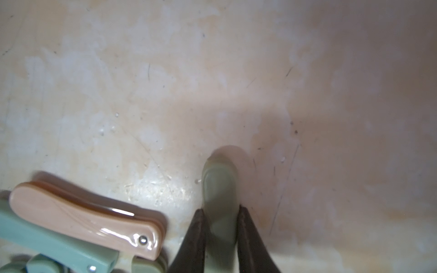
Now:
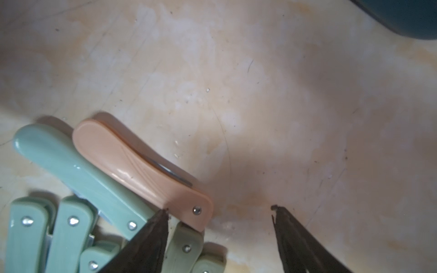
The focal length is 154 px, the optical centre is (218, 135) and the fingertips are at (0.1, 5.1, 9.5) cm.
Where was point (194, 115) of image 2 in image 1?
[114, 145]
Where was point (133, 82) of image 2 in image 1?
[50, 134]
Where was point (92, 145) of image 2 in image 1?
[29, 208]
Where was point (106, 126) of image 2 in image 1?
[36, 186]
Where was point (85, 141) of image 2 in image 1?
[21, 206]
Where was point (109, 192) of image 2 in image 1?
[59, 245]
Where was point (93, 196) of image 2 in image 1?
[50, 252]
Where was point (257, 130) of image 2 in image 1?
[182, 136]
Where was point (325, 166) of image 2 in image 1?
[272, 150]
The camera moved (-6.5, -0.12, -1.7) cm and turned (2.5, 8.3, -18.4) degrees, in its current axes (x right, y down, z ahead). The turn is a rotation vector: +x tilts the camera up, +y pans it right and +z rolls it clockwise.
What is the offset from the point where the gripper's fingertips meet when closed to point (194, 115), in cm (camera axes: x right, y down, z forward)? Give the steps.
Same point in image 1: (114, 145)
Lens distortion: small
Without the rotation = (114, 145) rotated by (-2.5, -8.3, 18.4) degrees = (80, 112)
Parallax in x = 80 − 194 = -114 px
Pixels from centre = 80 − 218 = -138 px
Depth = (focal length × move right − pixels from centre × move ahead) ÷ parallax = (154 × (-6.5) − (-138) × (-1.7)) ÷ (-114) = (-1001 − 234.6) ÷ (-114) = -1235.6 ÷ (-114) = 10.8 cm
Right of the camera = (x − centre x) × depth ÷ focal length = (194 − 218) × 10.8 ÷ 154 = -1.7 cm
Down from the camera = (y − centre y) × depth ÷ focal length = (115 − 135) × 10.8 ÷ 154 = -1.4 cm
From the fingertips = (right, down, depth) − fingertips = (-1.7, -1.4, 10.8) − (0.1, 5.1, 9.5) = (-1.8, -6.5, 1.3) cm
If I closed now, would that point be between the fingertips? no
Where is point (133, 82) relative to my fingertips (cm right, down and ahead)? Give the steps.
Same point in image 1: (50, 134)
Lens distortion: small
Without the rotation = (50, 134) rotated by (-2.5, -8.3, 18.4) degrees = (4, 74)
Parallax in x = 4 − 133 = -129 px
Pixels from centre = 4 − 218 = -214 px
Depth = (focal length × move right − pixels from centre × move ahead) ÷ parallax = (154 × (-6.5) − (-214) × (-1.7)) ÷ (-129) = (-1001 − 363.8) ÷ (-129) = -1364.8 ÷ (-129) = 10.6 cm
Right of the camera ≈ -5.9 cm
Down from the camera ≈ -3.3 cm
From the fingertips = (right, down, depth) − fingertips = (-5.9, -3.3, 10.6) − (0.1, 5.1, 9.5) = (-6.0, -8.4, 1.1) cm
If I closed now, would that point be between the fingertips? no
